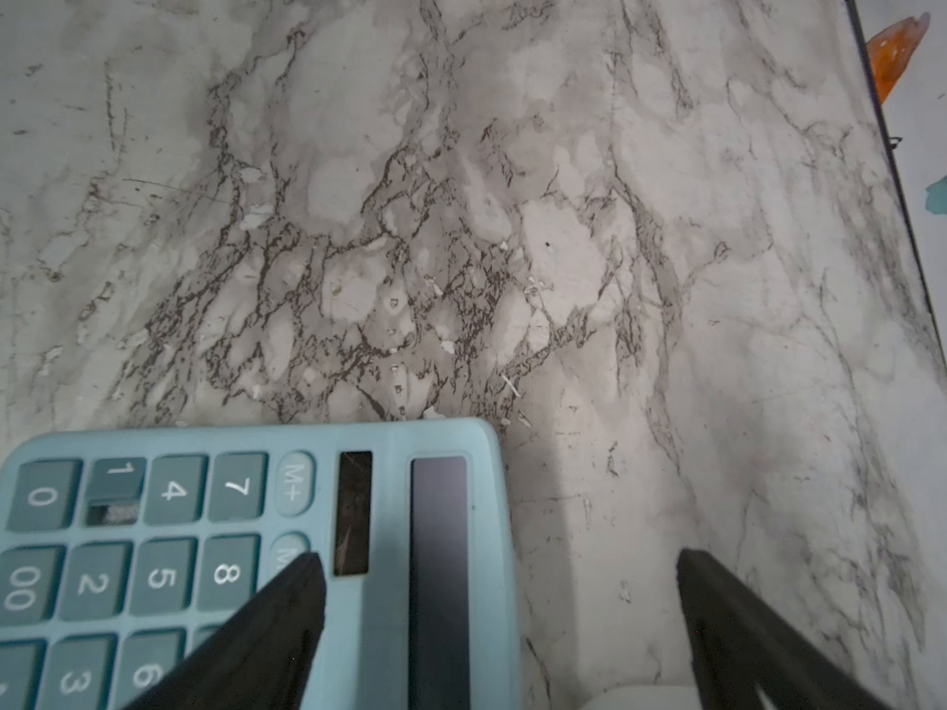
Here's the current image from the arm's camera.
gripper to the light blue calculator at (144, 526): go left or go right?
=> Hmm, left.
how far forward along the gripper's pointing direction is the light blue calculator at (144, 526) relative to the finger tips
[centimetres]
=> About 1.4 cm.
